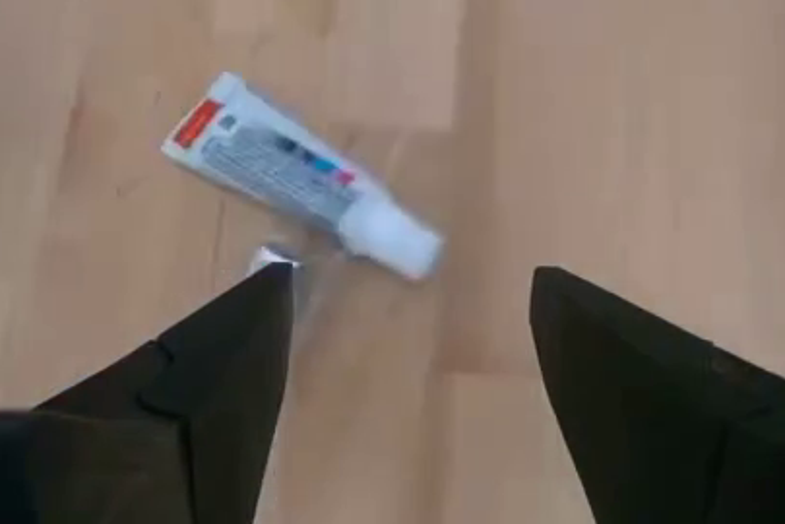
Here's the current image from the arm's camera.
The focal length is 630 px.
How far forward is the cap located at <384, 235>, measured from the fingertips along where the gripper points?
Around 71 millimeters to go.
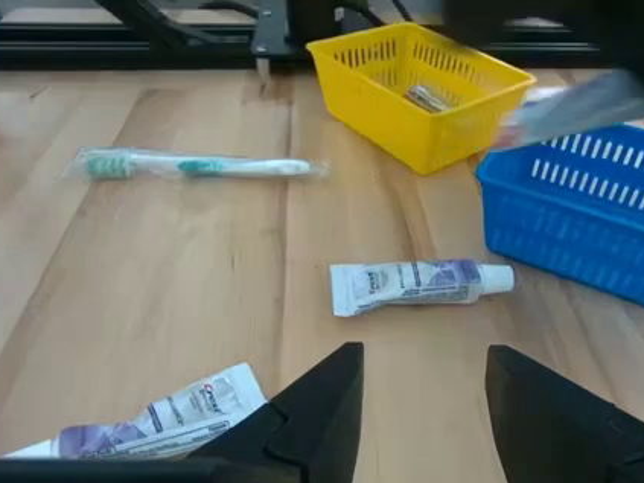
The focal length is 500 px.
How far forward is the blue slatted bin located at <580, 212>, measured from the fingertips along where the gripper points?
Around 156 millimeters to go.
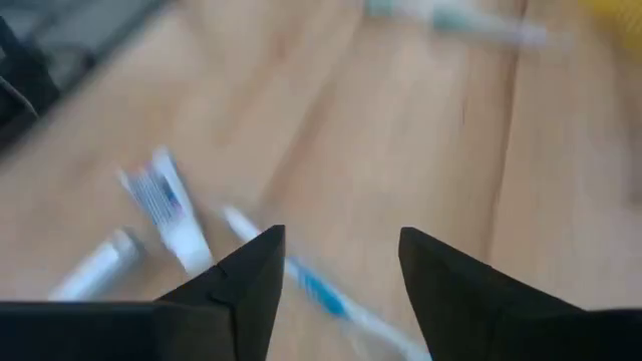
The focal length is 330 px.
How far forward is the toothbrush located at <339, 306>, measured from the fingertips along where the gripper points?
Around 44 millimeters to go.
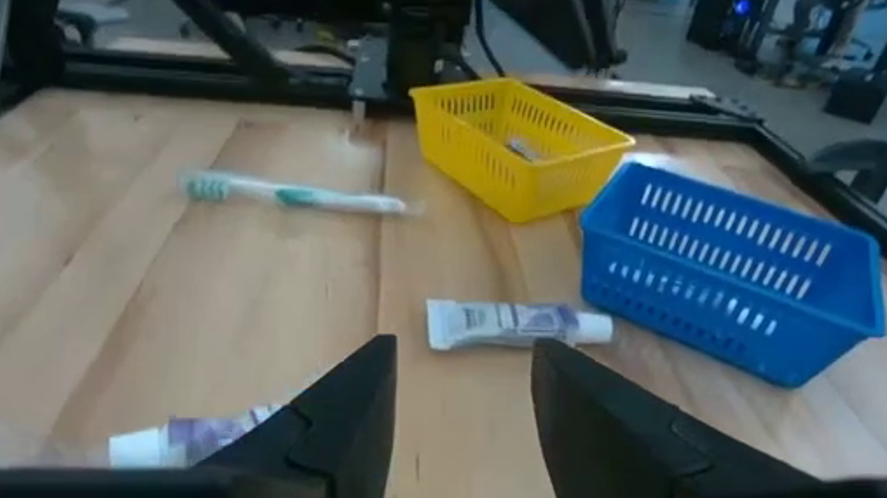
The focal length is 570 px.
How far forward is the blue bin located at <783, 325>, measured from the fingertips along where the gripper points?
Around 157 millimeters to go.
